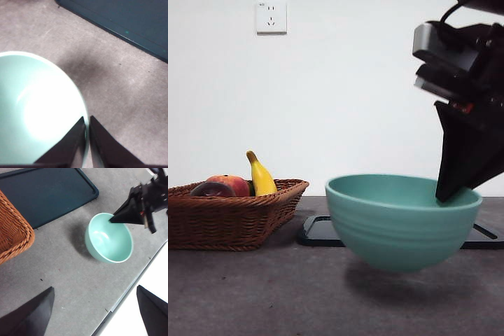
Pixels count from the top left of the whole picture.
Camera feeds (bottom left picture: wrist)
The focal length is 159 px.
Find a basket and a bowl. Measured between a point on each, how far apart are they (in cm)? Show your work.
Basket: pixel (2, 235), depth ≈ 32.8 cm
Bowl: pixel (109, 243), depth ≈ 42.4 cm
Gap across the image ≈ 22.7 cm
Depth gap = 42.4 - 32.8 = 9.6 cm
Distance = √(gap across the image² + depth gap²) = √(22.7² + 9.6²) = 24.6 cm
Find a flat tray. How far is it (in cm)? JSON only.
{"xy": [44, 194], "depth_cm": 42.1}
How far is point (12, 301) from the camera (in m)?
0.295
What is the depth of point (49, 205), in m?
0.412
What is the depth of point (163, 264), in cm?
49.9
